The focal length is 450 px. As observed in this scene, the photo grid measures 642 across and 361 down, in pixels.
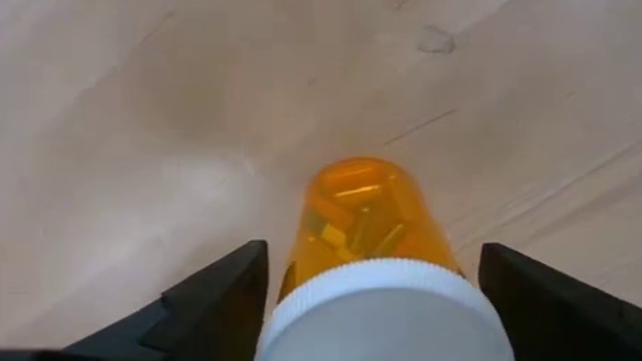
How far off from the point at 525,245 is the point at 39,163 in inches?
5.86

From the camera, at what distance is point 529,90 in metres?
0.121

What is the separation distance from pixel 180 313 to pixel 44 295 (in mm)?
109

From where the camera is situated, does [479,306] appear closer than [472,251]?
Yes

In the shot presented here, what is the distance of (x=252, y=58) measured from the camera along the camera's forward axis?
120 millimetres

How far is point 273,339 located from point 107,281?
0.098 m

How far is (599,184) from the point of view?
131 mm

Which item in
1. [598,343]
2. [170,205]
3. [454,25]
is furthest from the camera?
[170,205]

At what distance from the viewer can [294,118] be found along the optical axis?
4.95 inches

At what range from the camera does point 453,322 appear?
0.228ft

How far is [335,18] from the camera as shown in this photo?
11.5cm

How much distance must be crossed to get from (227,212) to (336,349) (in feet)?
0.245

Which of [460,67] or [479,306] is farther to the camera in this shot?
[460,67]

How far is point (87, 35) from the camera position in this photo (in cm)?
11.9

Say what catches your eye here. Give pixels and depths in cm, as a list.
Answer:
- small white-capped orange bottle (372, 295): 6.9 cm

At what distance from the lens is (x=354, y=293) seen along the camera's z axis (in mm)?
69

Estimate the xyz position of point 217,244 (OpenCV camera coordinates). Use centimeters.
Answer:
(-3.2, 2.0, 14.2)

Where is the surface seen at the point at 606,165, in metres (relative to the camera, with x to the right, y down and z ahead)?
(0.085, -0.005, 0.128)
